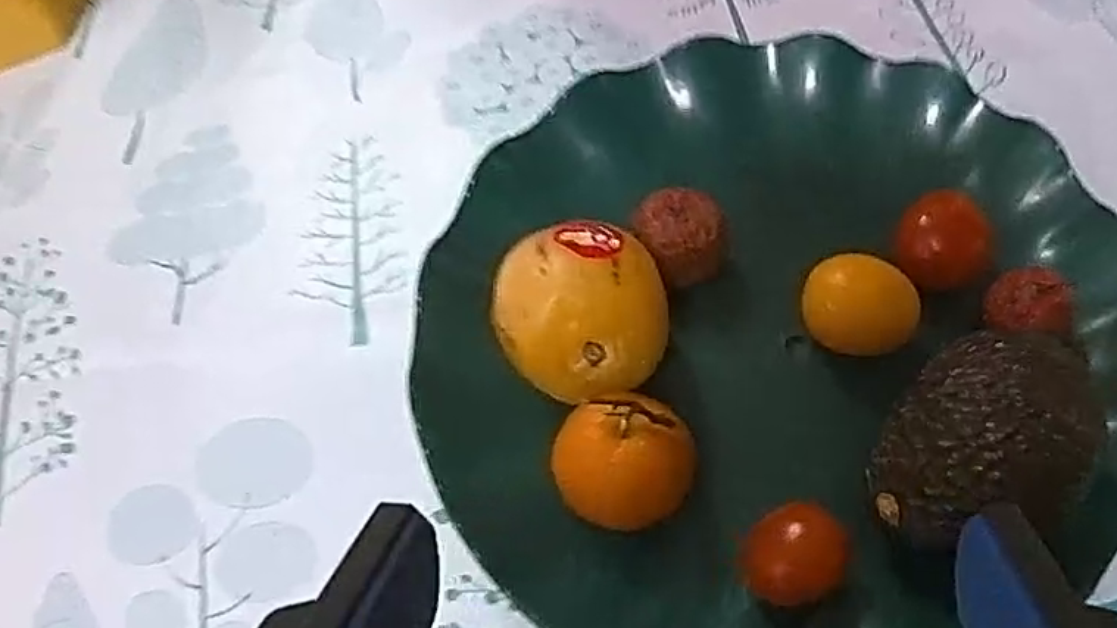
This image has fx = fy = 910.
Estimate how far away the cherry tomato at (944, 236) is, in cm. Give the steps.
Actual span ≈ 3.3 cm
Edge pixels: (944, 190), (944, 290)
Span in pixels = 290 - 190 = 100 px
Depth = focal length × actual span / span in pixels = 910 × 3.3 / 100 = 30.0 cm
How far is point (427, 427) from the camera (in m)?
0.259
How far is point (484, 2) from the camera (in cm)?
39.0
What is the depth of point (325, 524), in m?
0.268
